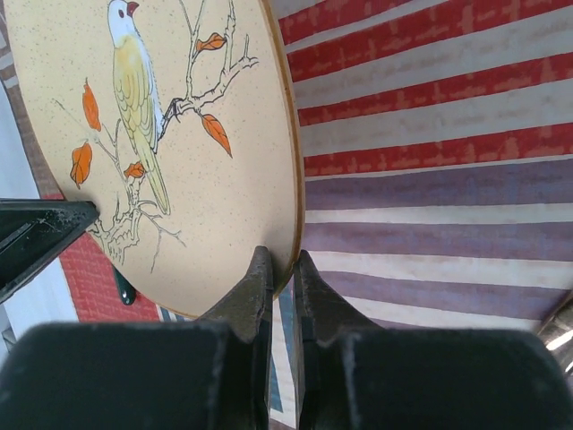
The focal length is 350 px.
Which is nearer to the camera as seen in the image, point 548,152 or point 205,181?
point 548,152

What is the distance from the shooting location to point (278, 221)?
134 mm

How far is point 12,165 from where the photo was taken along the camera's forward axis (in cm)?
39.7

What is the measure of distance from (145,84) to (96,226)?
11.5 cm

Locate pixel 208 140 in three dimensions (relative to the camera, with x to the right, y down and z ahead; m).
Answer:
(-0.034, -0.032, 0.148)

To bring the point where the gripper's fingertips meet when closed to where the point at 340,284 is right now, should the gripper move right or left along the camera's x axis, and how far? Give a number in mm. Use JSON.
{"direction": "right", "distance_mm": 30}

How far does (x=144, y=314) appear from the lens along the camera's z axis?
0.323m

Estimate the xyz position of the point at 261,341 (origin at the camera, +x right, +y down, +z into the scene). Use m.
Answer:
(-0.006, 0.027, 0.074)

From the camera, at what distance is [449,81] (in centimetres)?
13.7

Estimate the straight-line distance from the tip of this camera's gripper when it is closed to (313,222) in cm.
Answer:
4.6

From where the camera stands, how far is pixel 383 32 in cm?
14.5

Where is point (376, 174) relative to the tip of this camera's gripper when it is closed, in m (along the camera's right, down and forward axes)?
(0.043, -0.036, 0.014)

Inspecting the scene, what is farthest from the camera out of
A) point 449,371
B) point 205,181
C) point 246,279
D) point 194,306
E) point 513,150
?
point 194,306

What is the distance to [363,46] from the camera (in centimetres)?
15.1

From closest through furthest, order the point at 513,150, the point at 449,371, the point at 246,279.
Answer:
the point at 449,371, the point at 246,279, the point at 513,150

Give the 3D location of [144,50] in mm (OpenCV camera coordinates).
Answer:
(-64, -72, 152)

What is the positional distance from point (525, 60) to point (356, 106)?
6.5cm

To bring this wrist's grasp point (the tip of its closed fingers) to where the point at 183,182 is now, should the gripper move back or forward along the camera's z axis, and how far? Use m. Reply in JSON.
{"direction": "forward", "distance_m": 0.019}

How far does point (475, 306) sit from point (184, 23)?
0.170m

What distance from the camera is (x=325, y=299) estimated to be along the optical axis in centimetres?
9.0

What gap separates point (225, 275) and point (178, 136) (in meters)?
0.069

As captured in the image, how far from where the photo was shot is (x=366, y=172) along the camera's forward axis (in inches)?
6.53

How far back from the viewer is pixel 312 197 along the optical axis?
187mm

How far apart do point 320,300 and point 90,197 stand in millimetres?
193

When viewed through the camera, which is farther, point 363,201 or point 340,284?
point 340,284

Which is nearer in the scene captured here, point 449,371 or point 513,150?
point 449,371
